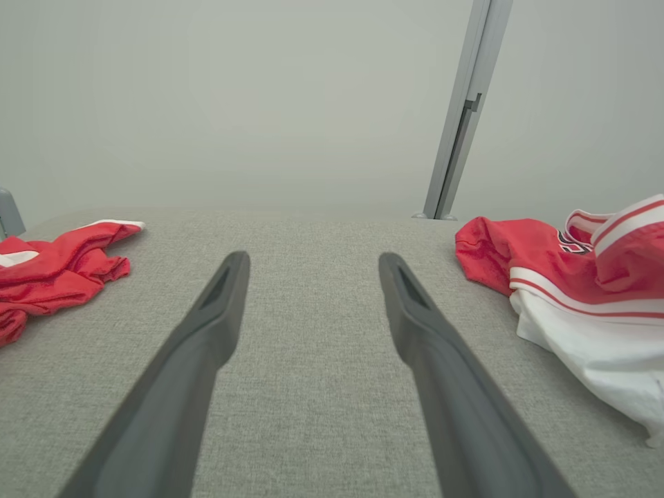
**Is the spot at 47,223 less than 19 centimetres from the camera?
a) No b) Yes**
a) No

**Let me know the depth of the spot at 533,261.
a) 9.7 centimetres b) 47.3 centimetres c) 16.4 centimetres d) 27.9 centimetres**
d) 27.9 centimetres

**Need depth of the garment at pixel 615,290 from the camera.
a) 13.3 centimetres b) 3.9 centimetres c) 24.4 centimetres d) 7.2 centimetres**
c) 24.4 centimetres

